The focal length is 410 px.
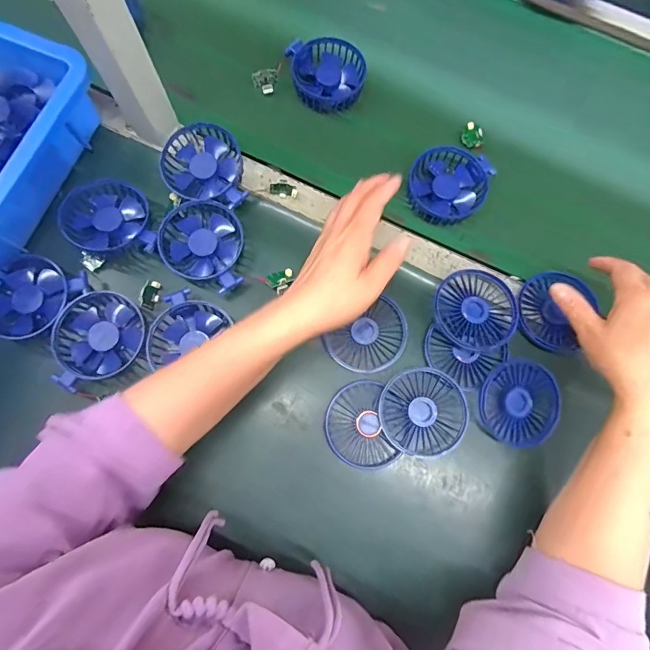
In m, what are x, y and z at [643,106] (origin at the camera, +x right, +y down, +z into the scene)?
(0.452, -0.310, 0.589)

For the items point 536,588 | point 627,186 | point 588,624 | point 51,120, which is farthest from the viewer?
point 627,186

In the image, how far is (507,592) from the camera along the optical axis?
1.199ft

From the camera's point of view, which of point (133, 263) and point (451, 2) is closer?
point (133, 263)

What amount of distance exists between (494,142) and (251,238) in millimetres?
451

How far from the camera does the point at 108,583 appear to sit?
23.1 cm

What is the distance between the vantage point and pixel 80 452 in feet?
0.95

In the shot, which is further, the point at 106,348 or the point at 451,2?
the point at 451,2

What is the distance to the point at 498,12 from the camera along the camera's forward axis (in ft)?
1.89

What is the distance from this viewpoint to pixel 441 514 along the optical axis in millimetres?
415

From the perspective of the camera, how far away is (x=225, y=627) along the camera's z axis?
239 mm

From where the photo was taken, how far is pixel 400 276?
0.46m

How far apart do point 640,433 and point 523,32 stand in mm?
565

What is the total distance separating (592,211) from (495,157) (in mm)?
177

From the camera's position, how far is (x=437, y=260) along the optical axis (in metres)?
0.47

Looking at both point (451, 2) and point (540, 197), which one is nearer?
point (451, 2)

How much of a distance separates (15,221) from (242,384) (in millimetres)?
301

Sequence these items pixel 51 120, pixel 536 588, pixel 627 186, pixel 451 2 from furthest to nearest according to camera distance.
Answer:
pixel 627 186 → pixel 451 2 → pixel 51 120 → pixel 536 588

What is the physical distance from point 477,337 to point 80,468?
37.1cm

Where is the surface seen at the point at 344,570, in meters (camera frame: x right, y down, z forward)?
(0.019, 0.237, 0.400)

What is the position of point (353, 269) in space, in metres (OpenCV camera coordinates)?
(0.023, -0.043, 0.328)

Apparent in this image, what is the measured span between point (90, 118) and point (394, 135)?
1.437 ft

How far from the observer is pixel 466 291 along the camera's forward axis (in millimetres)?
441
